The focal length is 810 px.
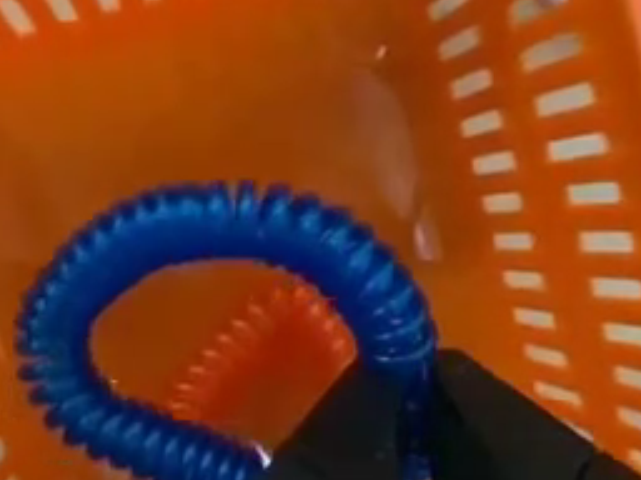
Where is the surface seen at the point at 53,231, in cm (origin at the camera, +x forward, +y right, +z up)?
(13.9, -4.5, 0.2)

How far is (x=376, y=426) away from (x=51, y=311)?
5.4 cm

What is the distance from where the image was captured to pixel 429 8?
0.14 m

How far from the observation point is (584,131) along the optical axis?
109 millimetres

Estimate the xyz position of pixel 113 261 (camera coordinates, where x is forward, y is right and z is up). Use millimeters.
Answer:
(107, -27, -3)

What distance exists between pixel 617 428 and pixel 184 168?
8.3 centimetres

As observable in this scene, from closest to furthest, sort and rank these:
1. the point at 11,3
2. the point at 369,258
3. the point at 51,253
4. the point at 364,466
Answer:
the point at 364,466
the point at 369,258
the point at 11,3
the point at 51,253

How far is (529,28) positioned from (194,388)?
80 millimetres

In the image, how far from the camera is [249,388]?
141 mm

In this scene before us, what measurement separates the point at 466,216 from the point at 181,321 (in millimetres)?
54

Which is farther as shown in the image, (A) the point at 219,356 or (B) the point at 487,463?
(A) the point at 219,356

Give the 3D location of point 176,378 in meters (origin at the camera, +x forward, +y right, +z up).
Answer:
(0.144, -0.025, -0.024)

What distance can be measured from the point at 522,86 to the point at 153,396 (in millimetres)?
82

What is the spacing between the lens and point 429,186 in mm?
148

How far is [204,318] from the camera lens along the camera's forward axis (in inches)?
5.67

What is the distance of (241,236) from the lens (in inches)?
3.90

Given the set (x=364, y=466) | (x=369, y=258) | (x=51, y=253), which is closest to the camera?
(x=364, y=466)

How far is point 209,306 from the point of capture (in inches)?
5.67

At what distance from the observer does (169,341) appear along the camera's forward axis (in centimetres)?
14.4

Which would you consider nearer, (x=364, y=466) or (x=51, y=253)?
(x=364, y=466)

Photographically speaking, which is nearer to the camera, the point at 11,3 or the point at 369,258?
the point at 369,258

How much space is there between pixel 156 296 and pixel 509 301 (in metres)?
0.06

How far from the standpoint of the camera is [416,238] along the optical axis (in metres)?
0.15
